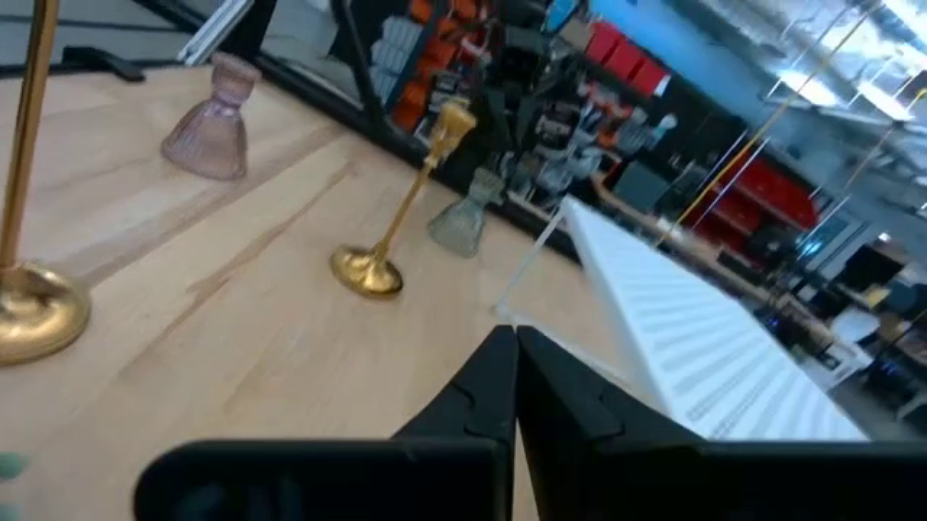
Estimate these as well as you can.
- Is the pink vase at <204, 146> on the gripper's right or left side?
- Left.
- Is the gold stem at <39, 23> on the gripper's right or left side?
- Left.
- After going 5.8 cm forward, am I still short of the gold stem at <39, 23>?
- Yep.
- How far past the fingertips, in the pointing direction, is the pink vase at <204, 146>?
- Roughly 12.4 in.
